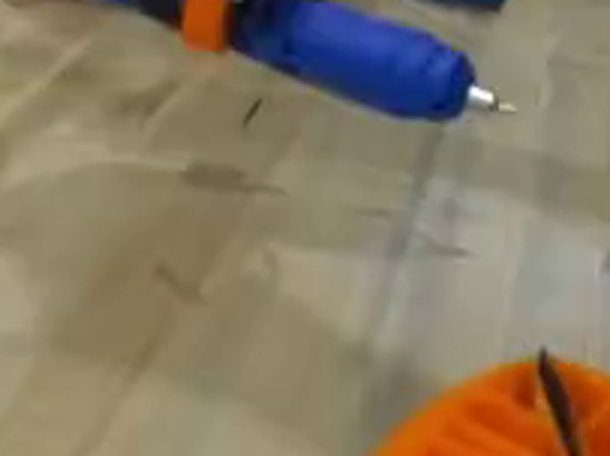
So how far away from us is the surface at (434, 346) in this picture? It's roughly 488 mm from the lens.
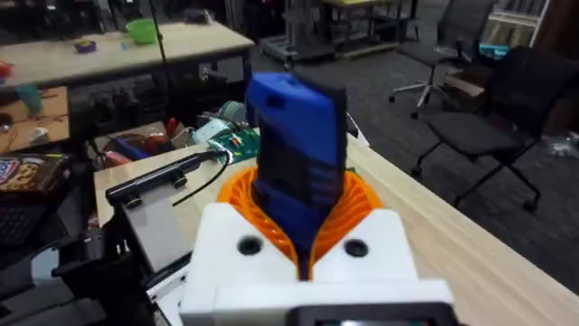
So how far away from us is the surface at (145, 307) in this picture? It's roughly 503 mm from the lens.
